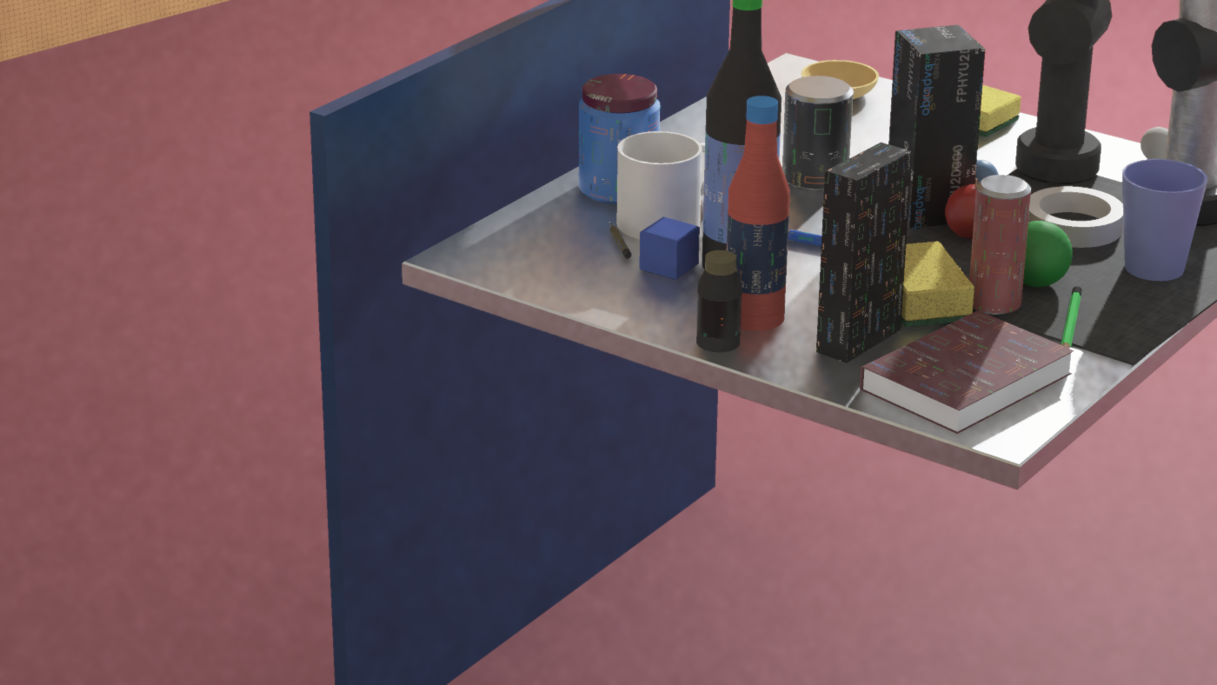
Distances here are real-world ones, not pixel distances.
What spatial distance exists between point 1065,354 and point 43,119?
8.886ft

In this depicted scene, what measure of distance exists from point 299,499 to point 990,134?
111.0cm

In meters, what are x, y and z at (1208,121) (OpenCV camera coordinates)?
(0.634, -0.234, 2.887)

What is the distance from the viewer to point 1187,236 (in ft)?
9.133

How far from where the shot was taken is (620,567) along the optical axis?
11.623ft

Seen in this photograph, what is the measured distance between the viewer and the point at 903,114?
2886 mm

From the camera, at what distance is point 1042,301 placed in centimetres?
275.8

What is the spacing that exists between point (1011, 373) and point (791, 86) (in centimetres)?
54.4

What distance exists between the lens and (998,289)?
2.709 m

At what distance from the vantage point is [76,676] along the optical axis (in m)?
3.309

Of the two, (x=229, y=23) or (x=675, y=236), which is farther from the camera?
(x=229, y=23)

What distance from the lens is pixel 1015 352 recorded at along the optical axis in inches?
102.68

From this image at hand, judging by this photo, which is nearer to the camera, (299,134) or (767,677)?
(767,677)

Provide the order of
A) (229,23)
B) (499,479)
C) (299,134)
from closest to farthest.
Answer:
(499,479) → (299,134) → (229,23)

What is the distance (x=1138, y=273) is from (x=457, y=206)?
2.478ft

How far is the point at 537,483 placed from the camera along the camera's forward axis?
10.981 feet

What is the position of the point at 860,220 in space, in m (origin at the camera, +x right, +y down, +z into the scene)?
(0.237, -0.115, 2.577)
